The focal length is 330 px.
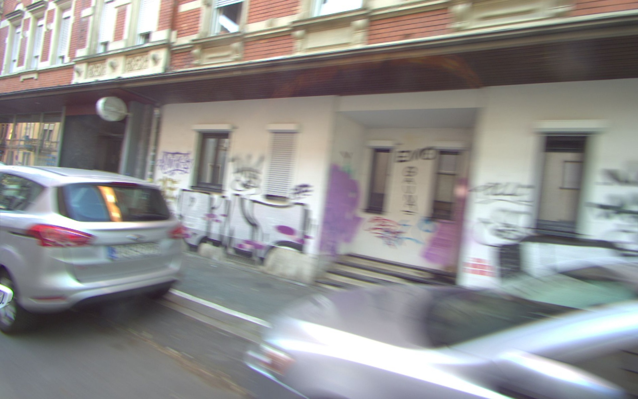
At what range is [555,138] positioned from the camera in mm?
4514

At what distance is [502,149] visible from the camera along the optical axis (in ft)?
15.5

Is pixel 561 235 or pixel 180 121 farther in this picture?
pixel 180 121

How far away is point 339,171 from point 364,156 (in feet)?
2.88

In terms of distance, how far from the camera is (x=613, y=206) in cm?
407

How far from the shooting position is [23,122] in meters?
13.4

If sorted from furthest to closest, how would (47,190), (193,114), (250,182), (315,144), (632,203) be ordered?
(193,114) > (250,182) > (315,144) > (632,203) > (47,190)

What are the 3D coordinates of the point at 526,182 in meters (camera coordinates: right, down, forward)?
(2.86, -0.35, 4.55)

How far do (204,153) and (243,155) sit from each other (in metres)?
1.36

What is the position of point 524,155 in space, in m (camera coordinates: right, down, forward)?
(2.84, -0.71, 4.58)

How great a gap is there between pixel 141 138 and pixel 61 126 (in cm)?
368

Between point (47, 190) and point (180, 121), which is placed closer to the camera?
point (47, 190)

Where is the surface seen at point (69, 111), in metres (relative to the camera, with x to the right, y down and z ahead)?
(-7.48, -2.78, 9.79)

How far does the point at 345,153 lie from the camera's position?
251 inches

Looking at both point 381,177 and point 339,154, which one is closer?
point 339,154

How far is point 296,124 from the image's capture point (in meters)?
6.44

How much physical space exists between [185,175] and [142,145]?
5.55ft

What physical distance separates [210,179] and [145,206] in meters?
4.42

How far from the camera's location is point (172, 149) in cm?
813

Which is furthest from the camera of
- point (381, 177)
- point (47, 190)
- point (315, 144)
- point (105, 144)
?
point (105, 144)

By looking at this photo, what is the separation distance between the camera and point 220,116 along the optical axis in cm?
744

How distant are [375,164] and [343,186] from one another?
992 millimetres

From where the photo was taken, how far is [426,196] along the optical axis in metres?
6.34
